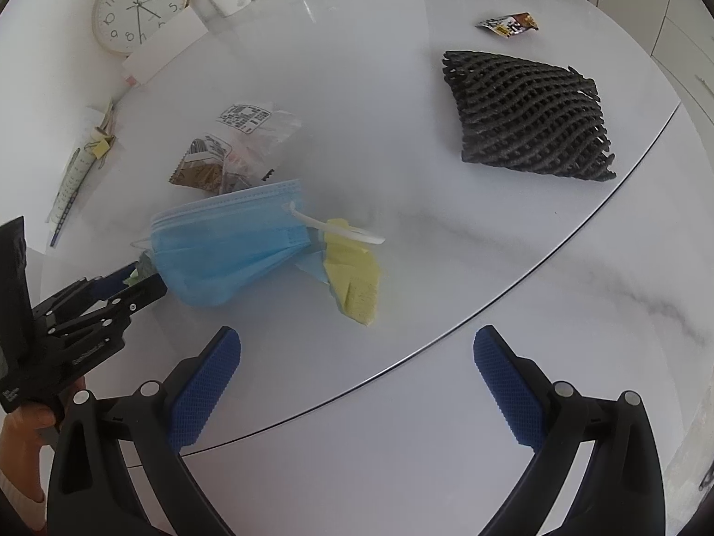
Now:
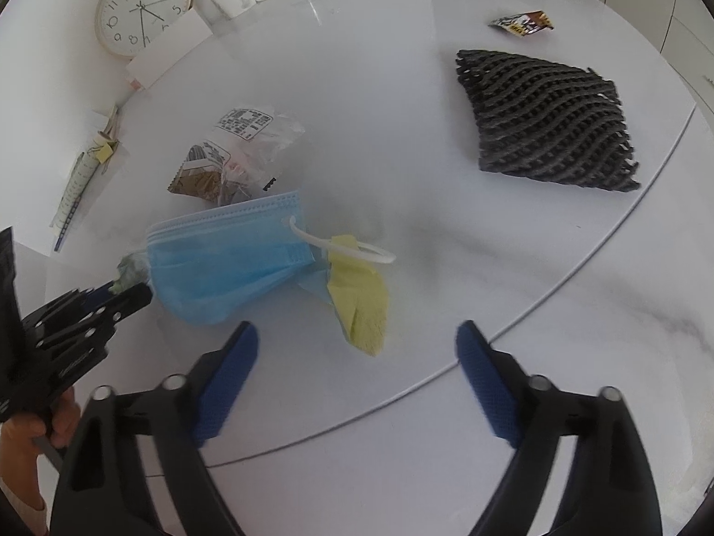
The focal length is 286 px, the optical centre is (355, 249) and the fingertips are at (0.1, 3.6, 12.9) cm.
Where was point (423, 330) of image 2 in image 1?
[413, 305]
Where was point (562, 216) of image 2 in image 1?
[539, 203]
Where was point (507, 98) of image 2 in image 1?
[488, 95]
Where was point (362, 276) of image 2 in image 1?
[355, 255]
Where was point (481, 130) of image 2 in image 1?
[464, 124]
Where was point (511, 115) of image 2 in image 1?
[491, 111]
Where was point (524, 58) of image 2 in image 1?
[507, 58]
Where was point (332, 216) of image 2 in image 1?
[327, 203]
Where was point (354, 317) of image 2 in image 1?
[348, 292]
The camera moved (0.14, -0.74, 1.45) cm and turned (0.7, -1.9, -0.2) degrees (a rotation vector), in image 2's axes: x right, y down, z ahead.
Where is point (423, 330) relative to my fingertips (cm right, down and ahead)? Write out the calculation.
Same point in image 1: (413, 305)
Lens distortion: too large to triangulate
Depth by eye ≈ 13.8 cm
Right of the camera ≈ 3.4 cm
Down from the camera ≈ 4.1 cm
From the fingertips = (right, down, depth) - fingertips = (3.4, 4.1, 13.8) - (0.1, 3.6, 12.9) = (3.3, 0.5, 0.9) cm
If I closed now, would that point be between the fingertips? maybe
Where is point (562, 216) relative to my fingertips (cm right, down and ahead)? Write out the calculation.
Same point in image 1: (539, 203)
Lens distortion: too large to triangulate
Depth by eye ≈ 13.2 cm
Right of the camera ≈ 11.8 cm
Down from the camera ≈ -1.9 cm
From the fingertips = (right, down, depth) - fingertips = (11.8, -1.9, 13.2) - (0.1, 3.6, 12.9) = (11.7, -5.5, 0.3) cm
If I closed now, would that point be between the fingertips? no
